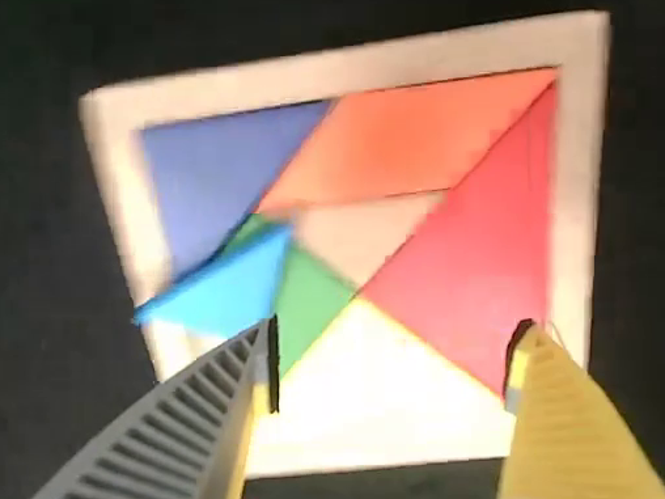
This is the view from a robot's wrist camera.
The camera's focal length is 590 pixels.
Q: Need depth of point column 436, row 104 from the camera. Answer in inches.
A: 5.6
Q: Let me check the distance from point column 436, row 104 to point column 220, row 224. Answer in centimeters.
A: 6.2
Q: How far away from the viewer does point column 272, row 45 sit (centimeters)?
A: 13.9
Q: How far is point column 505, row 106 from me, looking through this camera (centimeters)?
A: 14.1
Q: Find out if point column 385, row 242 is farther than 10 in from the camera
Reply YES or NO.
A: NO
